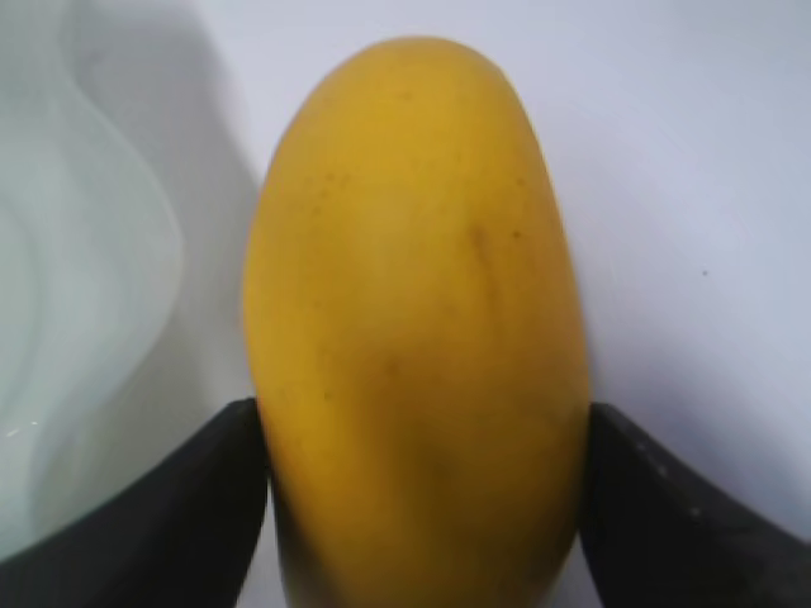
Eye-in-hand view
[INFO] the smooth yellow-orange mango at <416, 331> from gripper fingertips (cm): 4
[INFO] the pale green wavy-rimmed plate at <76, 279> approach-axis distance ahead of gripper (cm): 6
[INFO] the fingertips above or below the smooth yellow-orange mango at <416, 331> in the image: below
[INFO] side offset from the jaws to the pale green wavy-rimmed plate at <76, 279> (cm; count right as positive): -9
